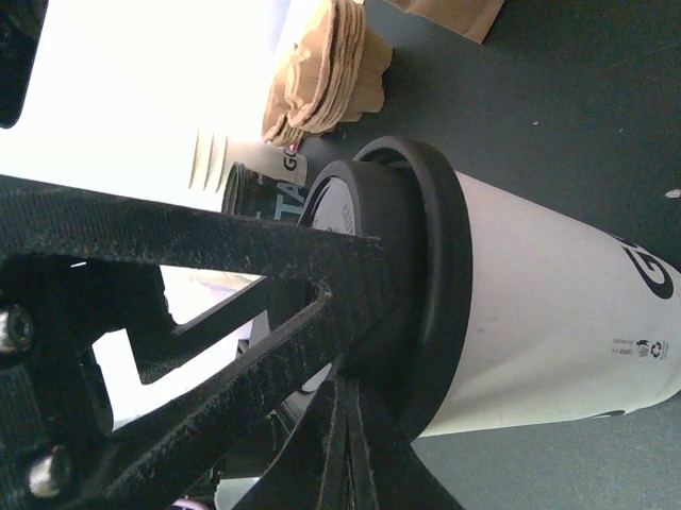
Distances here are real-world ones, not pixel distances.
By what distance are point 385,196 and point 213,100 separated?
720 millimetres

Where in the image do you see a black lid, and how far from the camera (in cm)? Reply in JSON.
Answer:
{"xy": [431, 298], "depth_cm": 8.9}

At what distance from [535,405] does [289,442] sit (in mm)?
78

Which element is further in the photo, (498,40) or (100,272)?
(498,40)

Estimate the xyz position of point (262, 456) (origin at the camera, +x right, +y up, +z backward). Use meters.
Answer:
(-0.079, -0.214, -0.443)

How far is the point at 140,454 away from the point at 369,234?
0.193ft

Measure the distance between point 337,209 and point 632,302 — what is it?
3.60 inches

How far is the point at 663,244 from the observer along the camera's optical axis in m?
0.151

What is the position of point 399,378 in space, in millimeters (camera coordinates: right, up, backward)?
(14, -27, -92)

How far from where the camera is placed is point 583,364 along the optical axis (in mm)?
113

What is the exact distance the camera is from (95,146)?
0.665 metres

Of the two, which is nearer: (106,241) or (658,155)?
(106,241)

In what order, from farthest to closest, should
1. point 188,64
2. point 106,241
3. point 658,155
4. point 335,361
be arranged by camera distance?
point 188,64 → point 658,155 → point 335,361 → point 106,241

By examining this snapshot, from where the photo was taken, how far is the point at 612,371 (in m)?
0.119

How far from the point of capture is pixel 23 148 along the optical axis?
63.0 centimetres

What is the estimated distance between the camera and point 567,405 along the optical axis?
120 millimetres

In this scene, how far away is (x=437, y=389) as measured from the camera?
9.1cm

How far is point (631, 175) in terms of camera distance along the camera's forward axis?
0.165 metres
